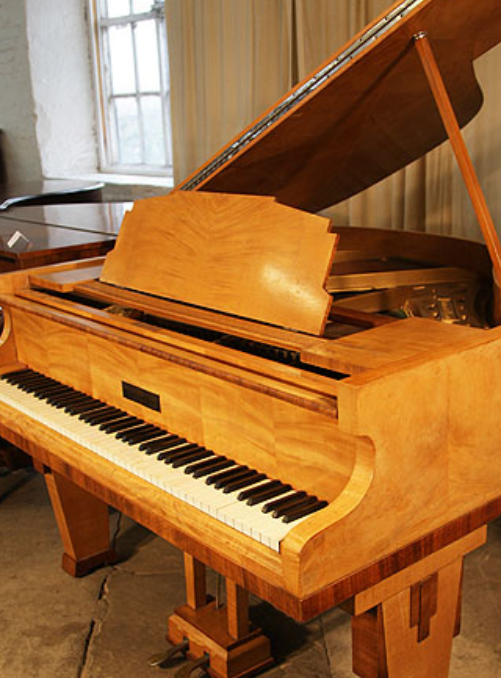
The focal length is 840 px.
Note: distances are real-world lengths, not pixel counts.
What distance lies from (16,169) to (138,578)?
6.41 metres

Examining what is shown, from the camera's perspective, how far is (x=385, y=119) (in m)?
2.37

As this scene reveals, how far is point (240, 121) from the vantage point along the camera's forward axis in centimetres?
558

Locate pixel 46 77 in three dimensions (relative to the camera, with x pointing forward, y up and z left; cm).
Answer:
(789, 239, 187)

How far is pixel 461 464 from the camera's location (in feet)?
5.34

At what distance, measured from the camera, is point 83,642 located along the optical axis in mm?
2510

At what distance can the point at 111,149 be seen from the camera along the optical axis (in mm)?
8177

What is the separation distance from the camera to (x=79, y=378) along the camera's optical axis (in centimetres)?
236

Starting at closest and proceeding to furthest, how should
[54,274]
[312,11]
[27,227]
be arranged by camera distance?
[54,274], [27,227], [312,11]

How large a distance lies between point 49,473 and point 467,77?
1.73 m

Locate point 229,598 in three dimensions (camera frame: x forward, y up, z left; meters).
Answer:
(2.24, -0.70, 0.06)

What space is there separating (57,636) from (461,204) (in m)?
2.89

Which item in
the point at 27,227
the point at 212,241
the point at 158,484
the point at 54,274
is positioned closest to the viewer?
the point at 158,484

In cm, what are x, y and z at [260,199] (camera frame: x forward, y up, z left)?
(196, 32, -2)

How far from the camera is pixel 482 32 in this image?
6.85ft

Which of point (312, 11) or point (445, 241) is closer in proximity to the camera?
point (445, 241)

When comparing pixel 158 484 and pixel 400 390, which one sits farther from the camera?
pixel 158 484

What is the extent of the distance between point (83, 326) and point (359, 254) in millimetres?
1052

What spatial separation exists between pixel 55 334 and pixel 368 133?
1.06 m

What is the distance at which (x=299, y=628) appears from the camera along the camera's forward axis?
254 cm

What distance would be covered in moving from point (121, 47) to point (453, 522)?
691cm

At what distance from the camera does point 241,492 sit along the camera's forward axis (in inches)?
65.5

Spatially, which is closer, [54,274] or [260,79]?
[54,274]
